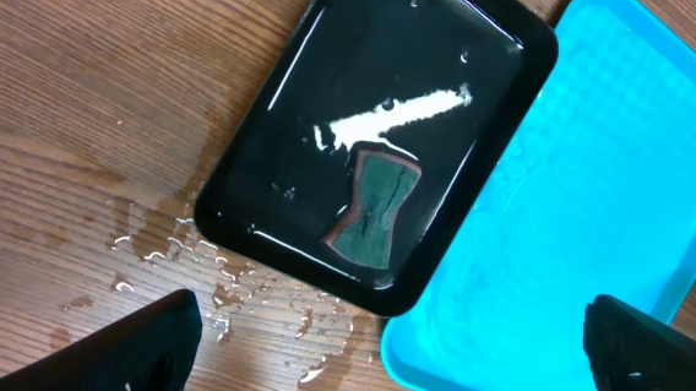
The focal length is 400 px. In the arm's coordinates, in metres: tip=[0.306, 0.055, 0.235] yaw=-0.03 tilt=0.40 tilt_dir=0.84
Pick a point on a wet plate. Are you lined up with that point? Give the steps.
Wet plate: pixel (619, 183)
Where the gripper would land: (314, 170)
Gap right in the picture ≈ 0.303 m
Gap up in the picture ≈ -0.023 m
Picture right, in the arm's axes = (cos(yaw), sin(yaw)) = (cos(-0.03), sin(-0.03)) = (1.000, -0.030)
Picture up, in the arm's axes = (-sin(yaw), cos(yaw)) = (0.030, 1.000)
Move = gap right · picture right + gap up · picture up = 0.303 · (1.000, -0.030) + (-0.023) · (0.030, 1.000) = (0.302, -0.032) m
New position = tip + move = (0.306, 0.055) + (0.302, -0.032) = (0.608, 0.023) m
Distance to move = √(0.302² + (-0.032)²) = 0.304 m
Lined up (within 0.02 m)? 0.304 ≥ 0.02, so no
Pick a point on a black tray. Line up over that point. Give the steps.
Black tray: pixel (336, 199)
Where the gripper would land: (314, 170)
Gap right in the picture ≈ 0.017 m
Gap up in the picture ≈ -0.025 m
Picture right, in the arm's axes = (cos(yaw), sin(yaw)) = (cos(-0.03), sin(-0.03)) = (1.000, -0.030)
Picture up, in the arm's axes = (-sin(yaw), cos(yaw)) = (0.030, 1.000)
Move = gap right · picture right + gap up · picture up = 0.017 · (1.000, -0.030) + (-0.025) · (0.030, 1.000) = (0.016, -0.026) m
New position = tip + move = (0.306, 0.055) + (0.016, -0.026) = (0.322, 0.029) m
Distance to move = √(0.016² + (-0.026)²) = 0.031 m
Lined up before the move (within 0.02 m)? 0.031 ≥ 0.02, so no
